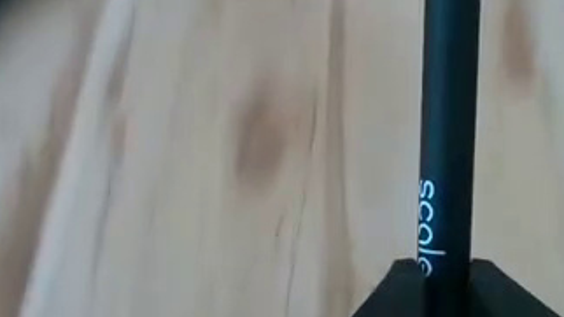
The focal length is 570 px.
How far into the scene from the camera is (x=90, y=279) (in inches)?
7.50

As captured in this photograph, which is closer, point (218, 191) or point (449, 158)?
point (449, 158)

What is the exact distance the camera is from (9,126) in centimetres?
21.9

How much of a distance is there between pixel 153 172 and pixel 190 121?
24 millimetres

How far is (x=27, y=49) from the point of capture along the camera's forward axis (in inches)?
9.28

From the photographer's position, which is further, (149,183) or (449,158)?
(149,183)

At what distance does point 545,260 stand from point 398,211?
2.23 inches

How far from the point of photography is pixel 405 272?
9.5 centimetres

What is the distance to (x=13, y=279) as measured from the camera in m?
0.191

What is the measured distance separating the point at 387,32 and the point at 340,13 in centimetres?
2.2

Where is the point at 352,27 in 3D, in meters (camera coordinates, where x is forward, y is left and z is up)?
(0.244, -0.031, 0.056)

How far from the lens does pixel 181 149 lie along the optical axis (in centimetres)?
21.4

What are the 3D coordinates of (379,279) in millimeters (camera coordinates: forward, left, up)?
(188, -33, -41)

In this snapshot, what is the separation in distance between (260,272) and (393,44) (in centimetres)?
11.3

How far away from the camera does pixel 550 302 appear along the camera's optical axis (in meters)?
0.182

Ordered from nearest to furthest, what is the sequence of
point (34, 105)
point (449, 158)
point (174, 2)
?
point (449, 158) → point (34, 105) → point (174, 2)

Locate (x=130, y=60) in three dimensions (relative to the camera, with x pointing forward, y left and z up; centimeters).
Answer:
(23.3, 5.6, 3.7)

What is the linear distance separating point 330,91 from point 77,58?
9.5cm

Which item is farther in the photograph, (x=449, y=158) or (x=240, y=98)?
(x=240, y=98)

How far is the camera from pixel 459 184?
3.49 inches

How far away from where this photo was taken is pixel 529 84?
0.229m

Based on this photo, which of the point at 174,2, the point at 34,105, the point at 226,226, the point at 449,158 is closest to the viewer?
the point at 449,158

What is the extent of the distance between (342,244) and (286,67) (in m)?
0.078
